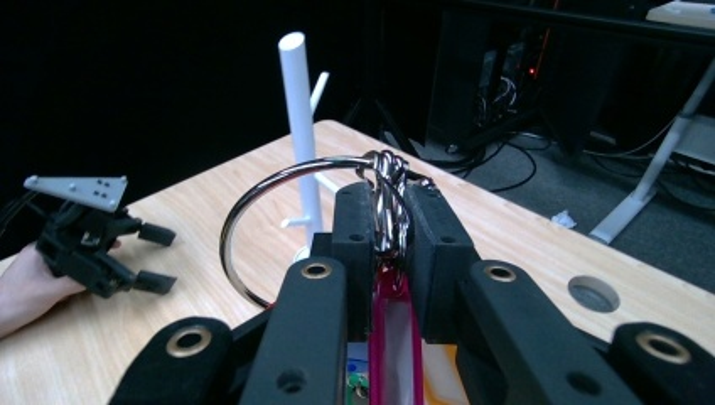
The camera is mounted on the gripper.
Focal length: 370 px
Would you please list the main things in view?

In view are a black gripper holding a metal ring with chain links and a pink-edged item, a white stand with pegs, a table, a person's hand with another black gripper, and some cables on the floor.

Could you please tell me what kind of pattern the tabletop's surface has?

A light wood grain.

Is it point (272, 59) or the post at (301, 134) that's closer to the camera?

post at (301, 134)

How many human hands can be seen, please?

There is one human hand in view, at the left side.

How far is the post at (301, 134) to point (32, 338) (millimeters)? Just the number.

358

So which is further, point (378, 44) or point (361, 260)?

point (378, 44)

